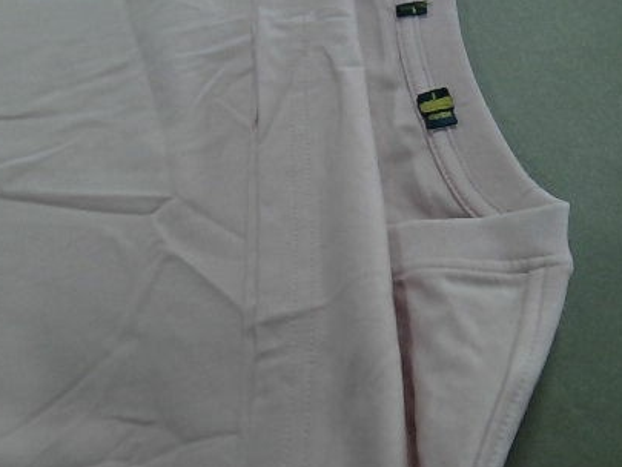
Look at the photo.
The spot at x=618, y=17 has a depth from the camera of 27 centimeters.
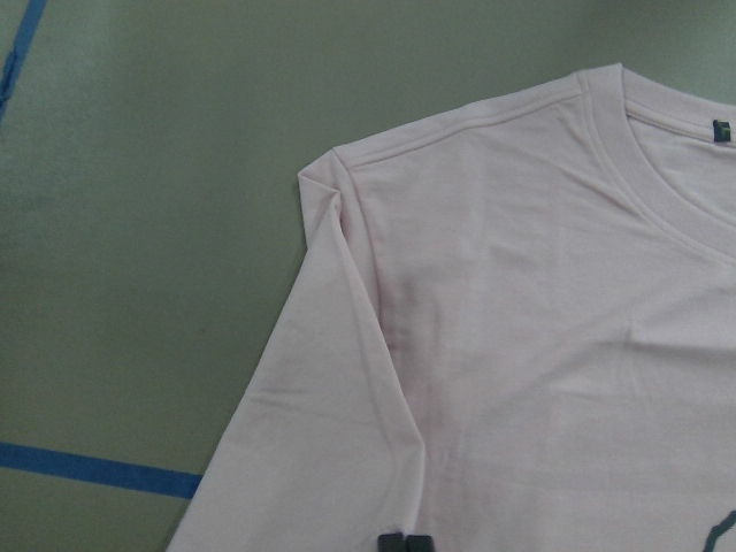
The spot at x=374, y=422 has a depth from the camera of 23 centimeters.
